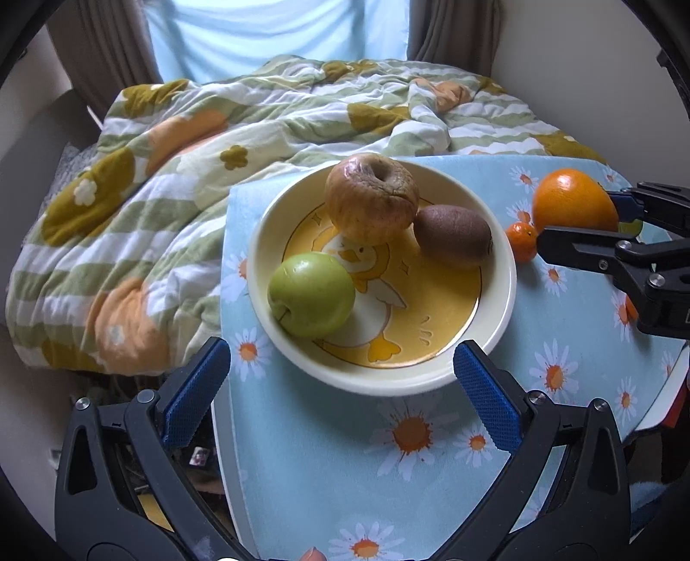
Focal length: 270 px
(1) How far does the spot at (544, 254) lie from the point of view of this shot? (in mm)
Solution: 103 mm.
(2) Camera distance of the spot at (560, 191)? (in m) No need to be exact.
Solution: 0.09 m.
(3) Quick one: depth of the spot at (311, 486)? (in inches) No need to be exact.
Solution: 5 in.
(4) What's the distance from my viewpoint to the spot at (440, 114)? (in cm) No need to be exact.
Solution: 70 cm.
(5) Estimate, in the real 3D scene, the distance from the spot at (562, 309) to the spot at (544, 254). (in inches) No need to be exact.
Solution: 6 in.
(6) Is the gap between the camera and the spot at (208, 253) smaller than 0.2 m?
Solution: No.
